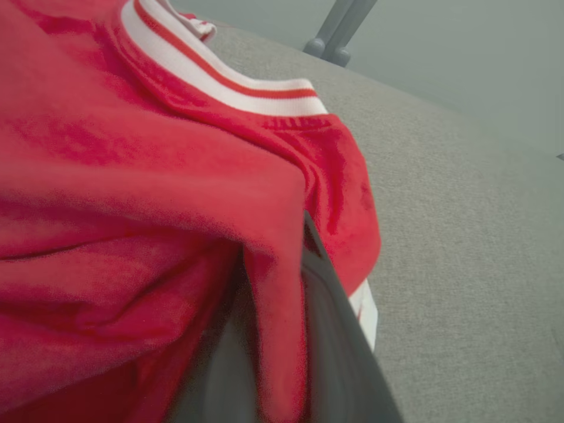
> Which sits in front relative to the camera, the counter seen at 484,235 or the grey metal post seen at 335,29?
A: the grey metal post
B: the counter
B: the counter
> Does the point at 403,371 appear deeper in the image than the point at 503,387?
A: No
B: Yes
A: No
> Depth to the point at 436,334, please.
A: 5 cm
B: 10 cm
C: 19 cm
C: 19 cm
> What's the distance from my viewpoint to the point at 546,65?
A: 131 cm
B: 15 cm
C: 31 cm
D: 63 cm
D: 63 cm
